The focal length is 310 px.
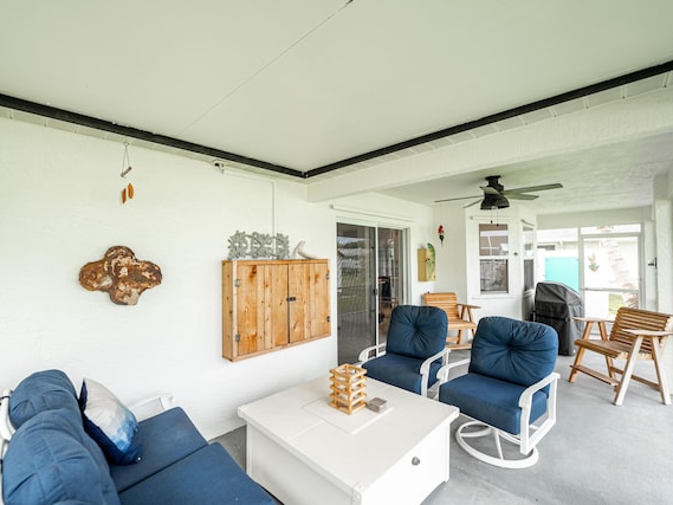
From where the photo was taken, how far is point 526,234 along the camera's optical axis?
6028mm

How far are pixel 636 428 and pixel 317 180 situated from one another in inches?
149

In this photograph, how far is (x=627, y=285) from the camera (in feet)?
20.5

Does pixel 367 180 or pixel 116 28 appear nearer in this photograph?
pixel 116 28

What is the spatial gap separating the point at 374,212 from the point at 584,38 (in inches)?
122

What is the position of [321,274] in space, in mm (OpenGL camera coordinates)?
(-173, -245, -3387)

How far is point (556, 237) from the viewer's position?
7.21 meters

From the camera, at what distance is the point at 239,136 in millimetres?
2301

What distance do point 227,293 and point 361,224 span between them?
2.19m

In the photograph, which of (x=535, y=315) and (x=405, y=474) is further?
(x=535, y=315)

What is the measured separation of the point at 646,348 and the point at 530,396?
249 cm

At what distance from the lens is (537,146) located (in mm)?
2041

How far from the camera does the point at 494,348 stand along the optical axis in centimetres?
281

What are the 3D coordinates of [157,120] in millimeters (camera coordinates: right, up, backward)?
(-1169, 865, -1991)

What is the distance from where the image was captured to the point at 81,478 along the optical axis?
896 mm

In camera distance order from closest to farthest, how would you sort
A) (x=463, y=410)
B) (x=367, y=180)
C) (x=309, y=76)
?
(x=309, y=76) → (x=463, y=410) → (x=367, y=180)

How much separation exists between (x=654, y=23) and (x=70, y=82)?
103 inches

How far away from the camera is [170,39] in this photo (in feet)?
4.10

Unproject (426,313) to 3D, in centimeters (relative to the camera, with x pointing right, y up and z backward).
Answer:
(93, -64, -329)

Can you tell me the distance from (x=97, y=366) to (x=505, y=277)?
566 cm

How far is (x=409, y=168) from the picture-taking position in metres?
2.65

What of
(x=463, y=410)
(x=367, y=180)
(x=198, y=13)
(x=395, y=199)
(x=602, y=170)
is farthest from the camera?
(x=395, y=199)

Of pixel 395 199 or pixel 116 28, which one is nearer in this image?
pixel 116 28
